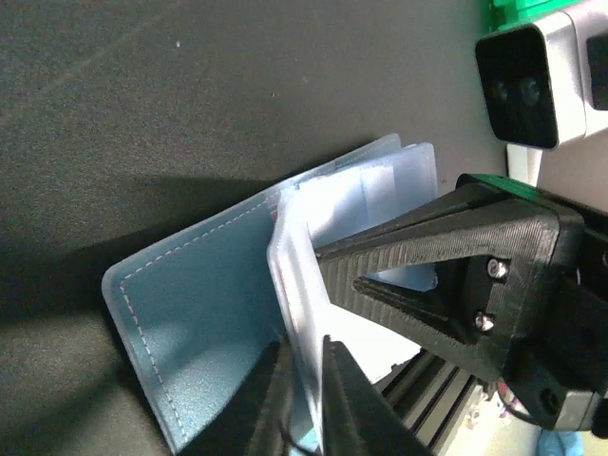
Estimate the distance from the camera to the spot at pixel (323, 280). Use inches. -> approximately 5.0 inches
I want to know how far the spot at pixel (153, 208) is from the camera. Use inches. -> approximately 3.9 inches
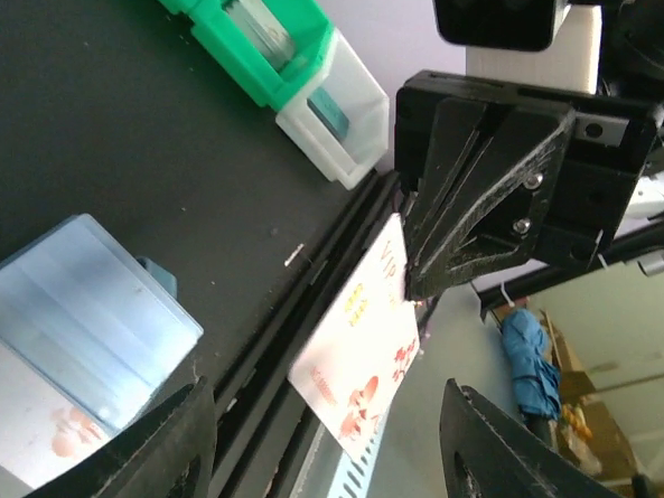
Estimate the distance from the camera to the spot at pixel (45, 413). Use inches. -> approximately 7.7 inches
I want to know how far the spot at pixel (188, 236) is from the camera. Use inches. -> approximately 12.7 inches
